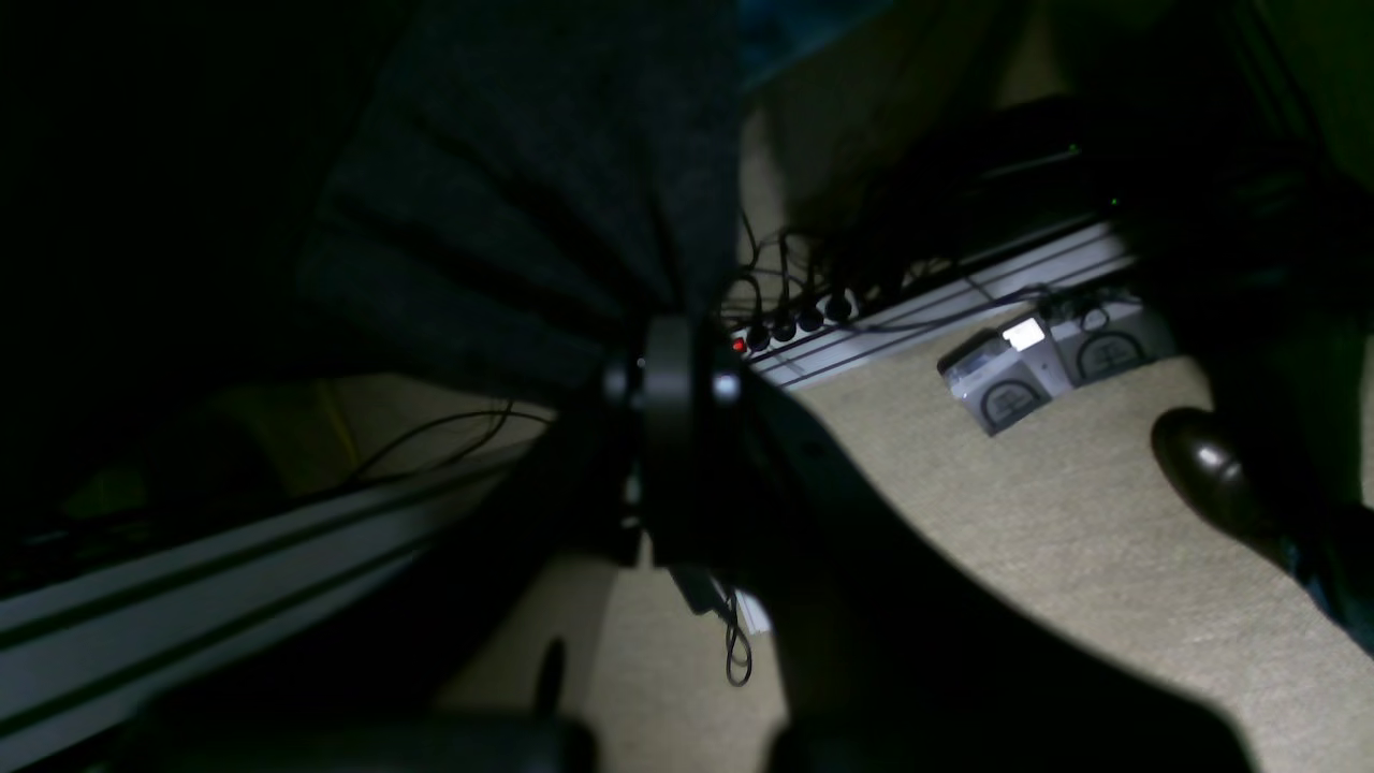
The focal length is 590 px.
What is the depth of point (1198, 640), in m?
0.76
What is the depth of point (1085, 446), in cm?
78.4
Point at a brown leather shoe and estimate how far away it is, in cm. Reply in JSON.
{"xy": [1195, 452], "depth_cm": 70.5}
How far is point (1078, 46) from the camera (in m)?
0.72
